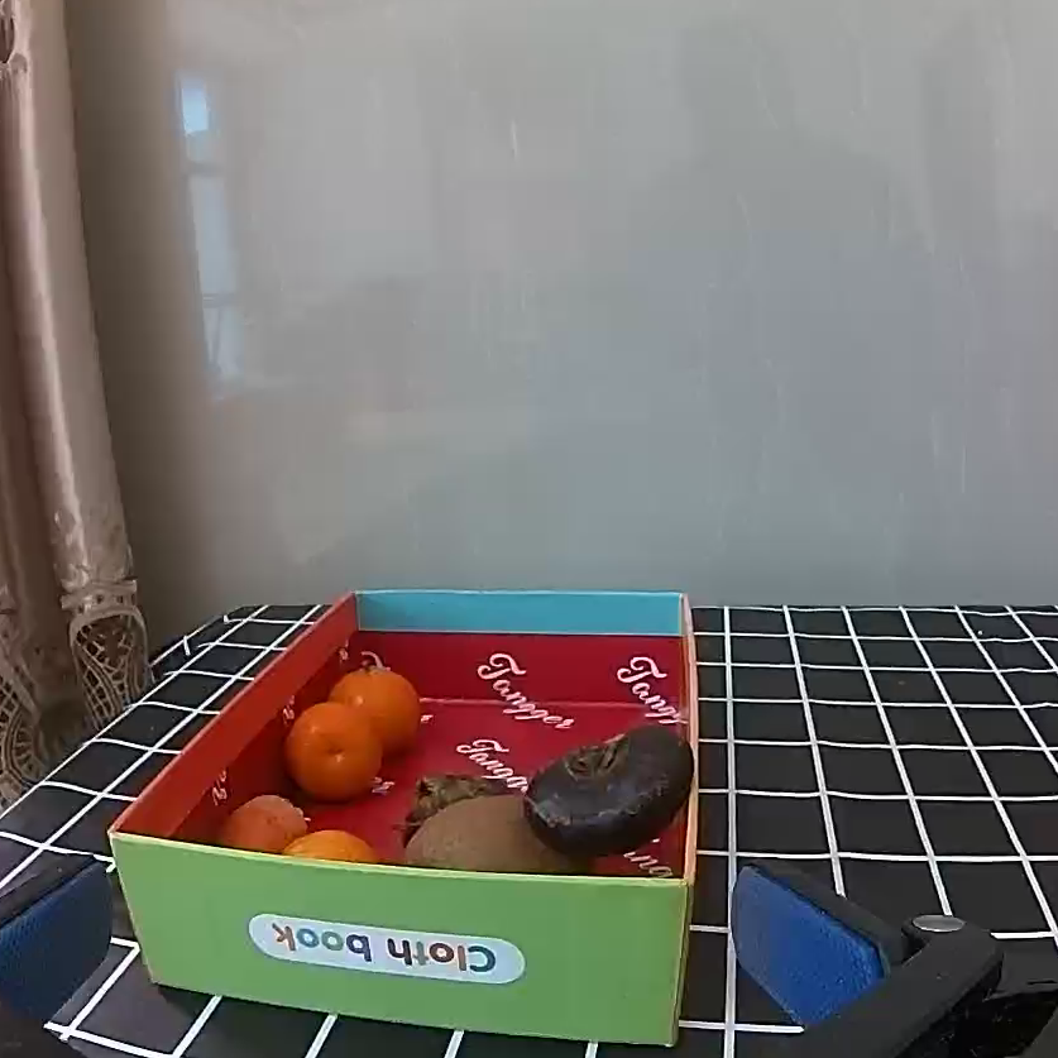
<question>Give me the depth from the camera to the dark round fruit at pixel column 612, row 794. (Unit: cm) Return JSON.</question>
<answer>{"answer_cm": 25.6}</answer>
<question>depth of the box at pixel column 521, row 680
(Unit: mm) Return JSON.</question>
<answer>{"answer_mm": 460}</answer>
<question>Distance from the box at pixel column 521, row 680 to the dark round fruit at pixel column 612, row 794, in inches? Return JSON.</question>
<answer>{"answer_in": 8.1}</answer>
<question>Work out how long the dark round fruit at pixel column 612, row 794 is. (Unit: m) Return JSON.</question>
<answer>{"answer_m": 0.049}</answer>
